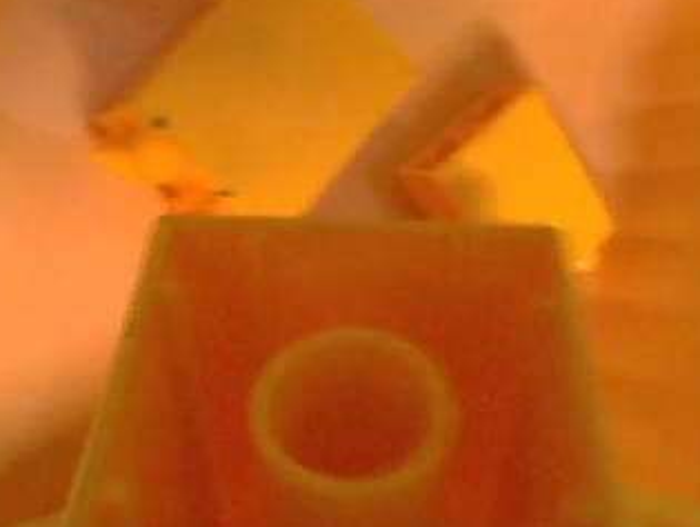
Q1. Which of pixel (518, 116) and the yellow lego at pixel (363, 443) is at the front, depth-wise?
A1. The yellow lego at pixel (363, 443)

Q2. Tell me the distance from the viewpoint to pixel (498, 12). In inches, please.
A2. Approx. 7.4 in

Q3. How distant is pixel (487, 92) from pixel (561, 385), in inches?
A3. Approx. 5.0 in

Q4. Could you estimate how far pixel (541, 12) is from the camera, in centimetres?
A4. Approx. 19.3 cm

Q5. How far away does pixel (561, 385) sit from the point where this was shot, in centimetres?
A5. Approx. 7.3 cm

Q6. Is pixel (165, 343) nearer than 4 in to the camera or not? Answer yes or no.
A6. Yes

